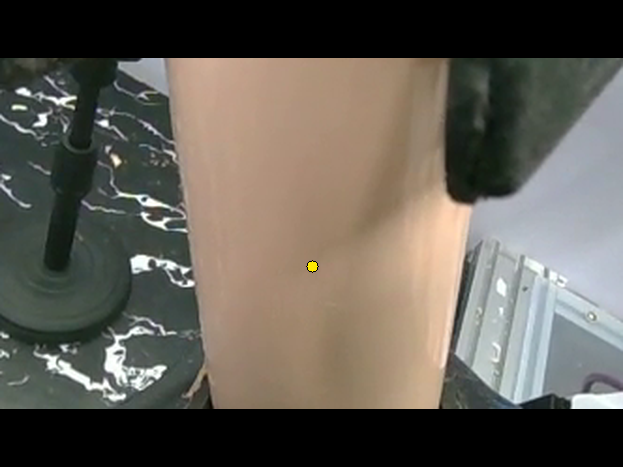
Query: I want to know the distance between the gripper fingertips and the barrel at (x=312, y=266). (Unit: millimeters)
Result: About 78 mm
